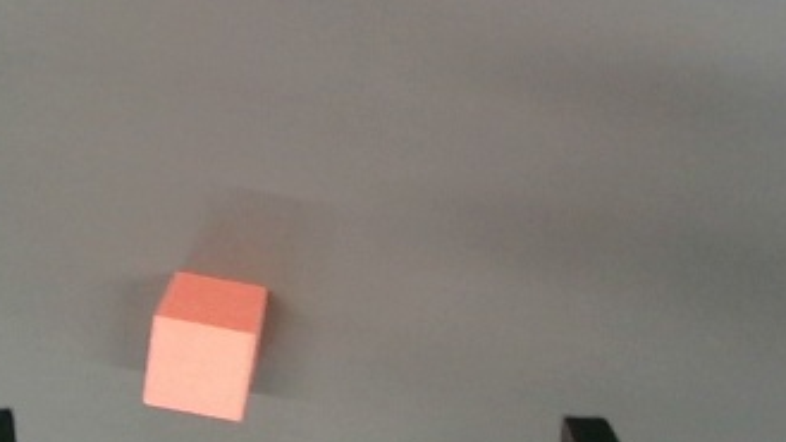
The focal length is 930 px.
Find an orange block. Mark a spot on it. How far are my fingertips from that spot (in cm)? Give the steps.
Where the fingertips would meet: at (296, 433), depth ≈ 16.4 cm
Orange block: at (204, 333), depth ≈ 54.8 cm
Forward = object depth − fingertip depth = 54.8 − 16.4 = 38.4 cm
Right of the fingertips ≈ -8.0 cm
Down from the fingertips ≈ 8.0 cm
Straight-line distance = √(forward² + right² + down²) = √(38.4² + (-8.0)² + 8.0²) = 40.0 cm
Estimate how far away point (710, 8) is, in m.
0.538
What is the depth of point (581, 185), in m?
0.573
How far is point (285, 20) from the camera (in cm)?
54.8
